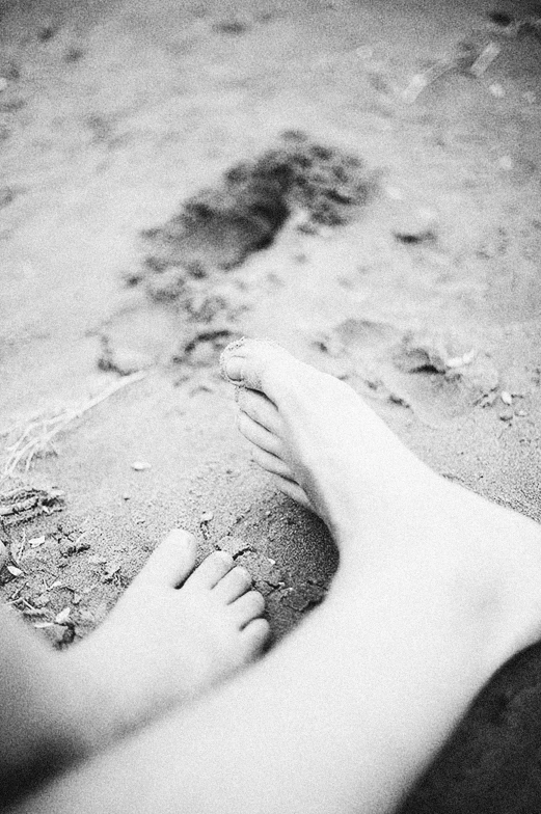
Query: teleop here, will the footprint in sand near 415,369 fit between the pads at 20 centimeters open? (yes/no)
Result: Yes
